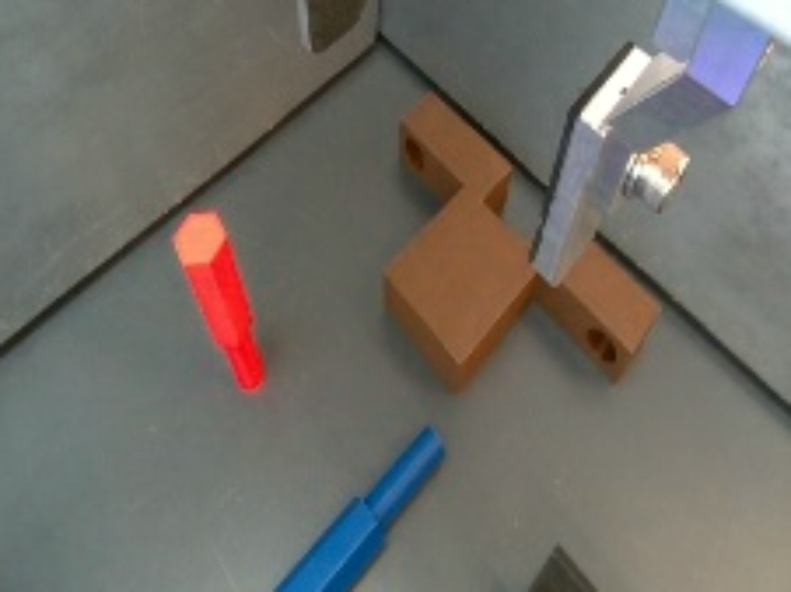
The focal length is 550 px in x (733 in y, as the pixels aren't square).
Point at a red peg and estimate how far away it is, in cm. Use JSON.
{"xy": [201, 243], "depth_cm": 23.3}
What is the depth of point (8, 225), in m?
0.313
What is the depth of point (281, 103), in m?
0.397
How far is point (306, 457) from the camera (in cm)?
29.3
